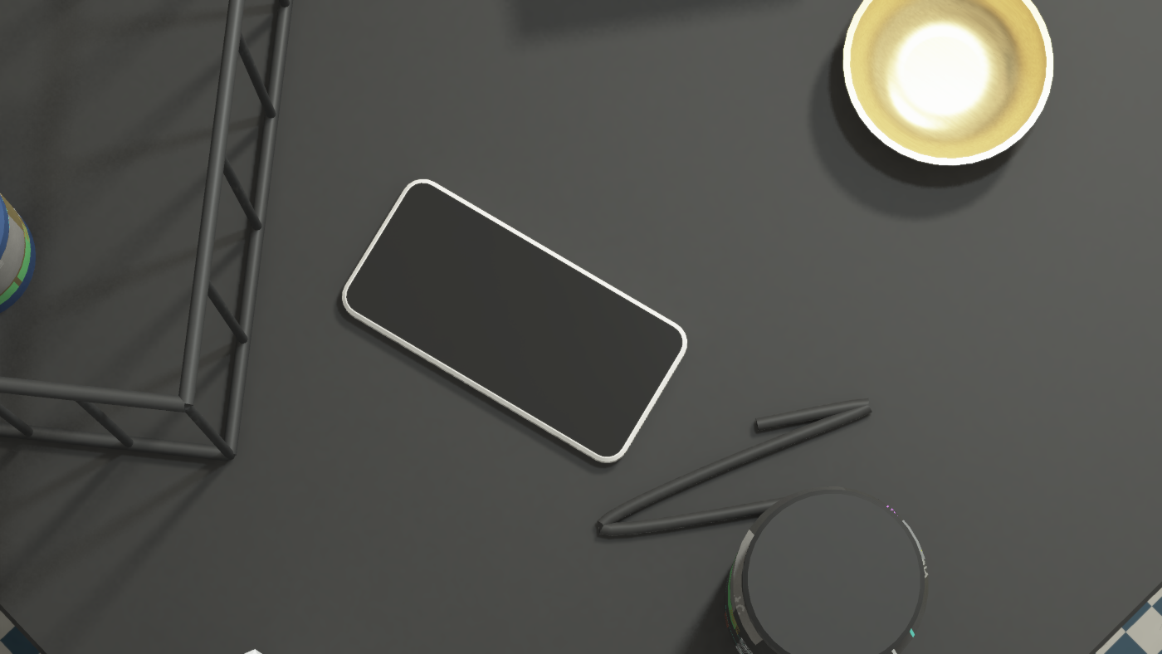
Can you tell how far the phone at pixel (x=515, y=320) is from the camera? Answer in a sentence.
The depth of the phone at pixel (x=515, y=320) is 5 feet.

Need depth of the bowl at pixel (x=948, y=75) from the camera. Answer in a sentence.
The camera sees the bowl at pixel (x=948, y=75) at a depth of 5 feet.

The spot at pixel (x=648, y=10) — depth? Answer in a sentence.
The distance from the camera to the spot at pixel (x=648, y=10) is 5 feet.

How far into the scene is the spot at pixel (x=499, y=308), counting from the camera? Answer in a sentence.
Along the camera's viewing axis, the spot at pixel (x=499, y=308) is 5 feet out.

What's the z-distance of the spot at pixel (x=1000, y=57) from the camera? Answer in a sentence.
The photo places the spot at pixel (x=1000, y=57) at a depth of 5 feet.

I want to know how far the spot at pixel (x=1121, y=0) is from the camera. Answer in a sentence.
Relative to the camera, the spot at pixel (x=1121, y=0) sits at a depth of 5 feet.

